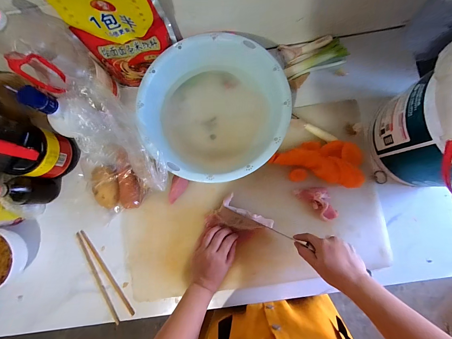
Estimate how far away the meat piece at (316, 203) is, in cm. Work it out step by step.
Edges: (303, 188), (336, 217)
Actual size ≈ 10.4 cm
Size in pixels = √((336 - 303)² + (217 - 188)²) = 44 px
Focal length ≈ 230 px
Distance = focal length × actual size / size in pixels = 230 × 10.4 / 44 = 54.4 cm
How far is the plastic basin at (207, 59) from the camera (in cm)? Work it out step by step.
Edges: (135, 107), (292, 107)
Actual size ≈ 35.9 cm
Size in pixels = 292 - 135 = 157 px
Distance = focal length × actual size / size in pixels = 230 × 35.9 / 157 = 52.6 cm
